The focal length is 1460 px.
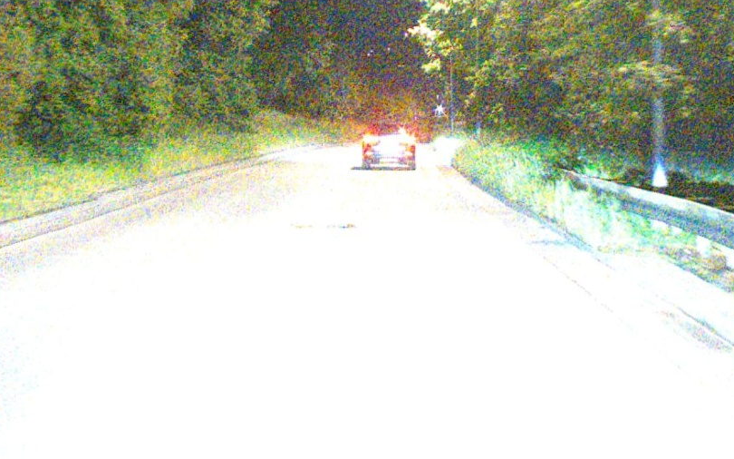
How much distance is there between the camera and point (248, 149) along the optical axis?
55388 millimetres

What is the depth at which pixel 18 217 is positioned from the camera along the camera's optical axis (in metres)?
21.0

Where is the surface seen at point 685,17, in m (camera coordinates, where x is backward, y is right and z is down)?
(-16.92, 3.73, -2.36)

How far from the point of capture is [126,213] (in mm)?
23805

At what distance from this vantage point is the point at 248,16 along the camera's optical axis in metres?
52.5

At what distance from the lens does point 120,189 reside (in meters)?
28.8

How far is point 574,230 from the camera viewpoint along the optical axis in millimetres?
18962

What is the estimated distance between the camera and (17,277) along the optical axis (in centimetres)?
1416

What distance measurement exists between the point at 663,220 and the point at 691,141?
10.9 ft

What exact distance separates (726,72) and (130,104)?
16.2m

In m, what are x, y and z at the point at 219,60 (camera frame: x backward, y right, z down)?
(-52.93, -5.33, -5.83)

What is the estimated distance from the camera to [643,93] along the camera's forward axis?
19190 mm

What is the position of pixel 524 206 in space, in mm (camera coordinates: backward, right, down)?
(-25460, 2745, -380)

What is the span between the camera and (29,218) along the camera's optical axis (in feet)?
69.4
